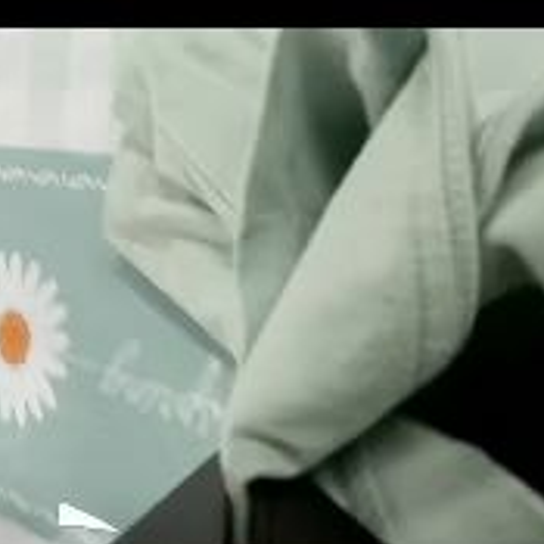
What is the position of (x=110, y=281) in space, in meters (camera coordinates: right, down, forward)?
(-0.108, 0.006, 0.474)

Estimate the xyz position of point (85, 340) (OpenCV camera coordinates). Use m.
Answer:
(-0.129, 0.047, 0.487)

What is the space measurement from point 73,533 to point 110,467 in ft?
0.216

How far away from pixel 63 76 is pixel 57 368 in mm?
207

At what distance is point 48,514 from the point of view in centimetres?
50.7

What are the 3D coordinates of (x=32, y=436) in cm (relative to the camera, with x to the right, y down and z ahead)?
(-17.9, 12.3, 51.8)

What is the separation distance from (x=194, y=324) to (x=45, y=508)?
20.2 centimetres

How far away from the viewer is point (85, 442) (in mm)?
486

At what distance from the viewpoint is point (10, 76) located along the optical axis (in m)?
0.541

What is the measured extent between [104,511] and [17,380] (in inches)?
4.93

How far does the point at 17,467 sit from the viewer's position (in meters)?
0.528

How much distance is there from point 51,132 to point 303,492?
41.8cm

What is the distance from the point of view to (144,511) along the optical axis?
17.88 inches

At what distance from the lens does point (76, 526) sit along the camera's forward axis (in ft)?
1.609

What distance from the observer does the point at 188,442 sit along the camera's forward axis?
17.12 inches

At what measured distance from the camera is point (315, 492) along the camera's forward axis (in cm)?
15.5

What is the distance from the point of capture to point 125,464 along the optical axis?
464mm

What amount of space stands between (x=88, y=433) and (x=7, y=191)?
19.6 centimetres
